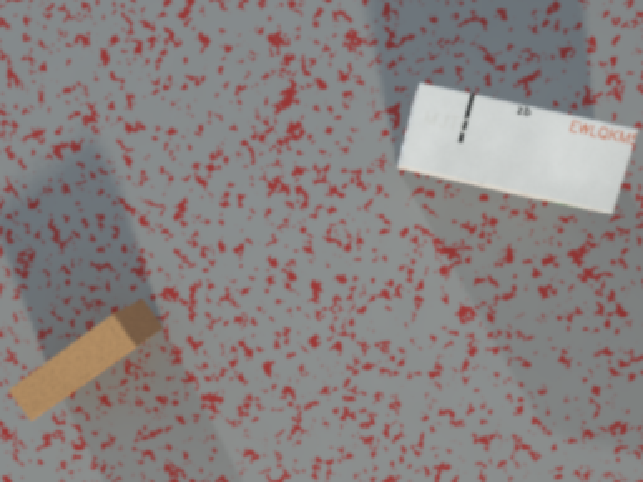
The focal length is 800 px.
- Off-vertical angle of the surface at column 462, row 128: 90 degrees
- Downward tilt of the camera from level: 84 degrees
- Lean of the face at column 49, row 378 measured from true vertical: 90 degrees
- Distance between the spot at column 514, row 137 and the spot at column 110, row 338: 22.4 cm
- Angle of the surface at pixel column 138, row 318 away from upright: 0 degrees
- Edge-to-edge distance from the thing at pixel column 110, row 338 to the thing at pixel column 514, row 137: 16.3 cm
